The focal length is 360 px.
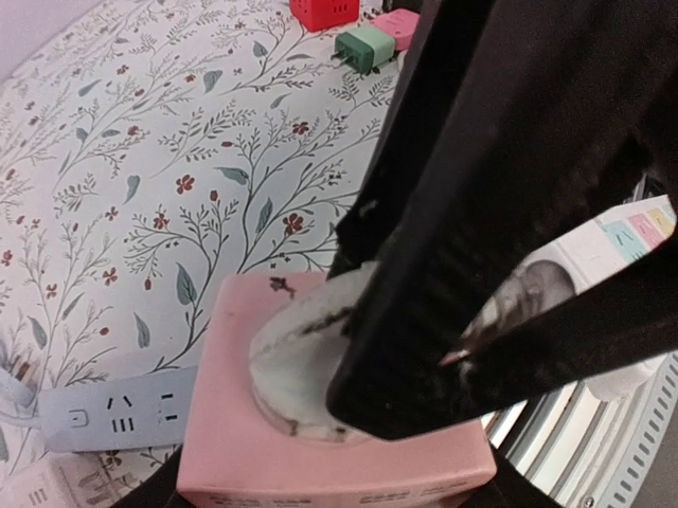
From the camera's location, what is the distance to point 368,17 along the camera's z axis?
1.150 ft

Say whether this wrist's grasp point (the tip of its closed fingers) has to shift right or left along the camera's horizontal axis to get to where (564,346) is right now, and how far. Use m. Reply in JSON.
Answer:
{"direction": "right", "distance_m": 0.030}

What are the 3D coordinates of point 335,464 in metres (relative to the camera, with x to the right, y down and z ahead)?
(0.000, 0.037, 0.055)

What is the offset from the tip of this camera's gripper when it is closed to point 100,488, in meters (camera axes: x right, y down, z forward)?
(-0.149, 0.099, 0.067)

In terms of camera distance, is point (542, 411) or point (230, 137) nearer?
point (542, 411)

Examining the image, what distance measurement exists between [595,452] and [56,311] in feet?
1.400

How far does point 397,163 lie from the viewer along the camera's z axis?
64 mm

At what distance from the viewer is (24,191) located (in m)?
0.266

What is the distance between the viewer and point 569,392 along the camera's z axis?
0.686 ft

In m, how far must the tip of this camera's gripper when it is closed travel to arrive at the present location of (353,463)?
0.041

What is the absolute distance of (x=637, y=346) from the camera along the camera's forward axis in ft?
0.119

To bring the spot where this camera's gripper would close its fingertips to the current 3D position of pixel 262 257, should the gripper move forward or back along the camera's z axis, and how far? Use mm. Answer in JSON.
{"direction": "forward", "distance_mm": 152}

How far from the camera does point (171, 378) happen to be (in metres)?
0.187

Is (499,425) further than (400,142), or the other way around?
(499,425)

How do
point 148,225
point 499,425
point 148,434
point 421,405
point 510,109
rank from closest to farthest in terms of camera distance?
point 510,109 → point 421,405 → point 148,434 → point 499,425 → point 148,225

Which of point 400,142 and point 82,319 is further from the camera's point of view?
point 82,319

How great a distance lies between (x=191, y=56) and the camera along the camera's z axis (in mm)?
327

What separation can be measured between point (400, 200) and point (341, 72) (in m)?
0.293

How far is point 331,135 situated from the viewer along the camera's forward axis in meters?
0.284

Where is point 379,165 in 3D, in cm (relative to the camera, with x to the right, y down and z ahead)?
(0.8, -1.5, 6.4)

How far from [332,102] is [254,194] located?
111 millimetres

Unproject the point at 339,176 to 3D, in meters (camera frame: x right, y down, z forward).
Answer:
(0.003, -0.055, 0.270)

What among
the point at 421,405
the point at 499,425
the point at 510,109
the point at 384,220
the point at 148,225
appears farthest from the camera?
the point at 148,225

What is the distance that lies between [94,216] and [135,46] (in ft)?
0.775

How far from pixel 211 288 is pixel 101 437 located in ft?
0.415

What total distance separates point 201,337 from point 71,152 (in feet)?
0.775

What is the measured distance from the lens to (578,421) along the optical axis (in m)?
0.200
